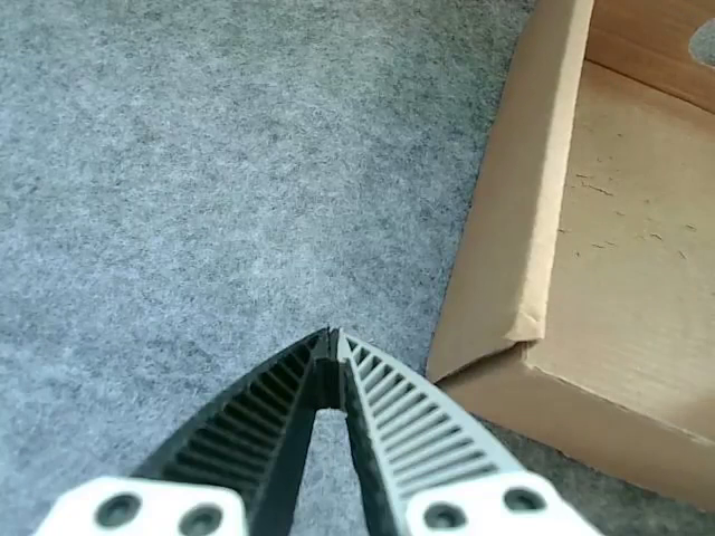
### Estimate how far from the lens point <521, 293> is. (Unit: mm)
roughly 110 mm

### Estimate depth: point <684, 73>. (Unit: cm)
roughly 23.6 cm

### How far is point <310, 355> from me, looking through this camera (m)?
roughly 0.119 m

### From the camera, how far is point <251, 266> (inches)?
roughly 6.6 in

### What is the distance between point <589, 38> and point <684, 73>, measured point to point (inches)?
roughly 1.9 in

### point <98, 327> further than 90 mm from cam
yes

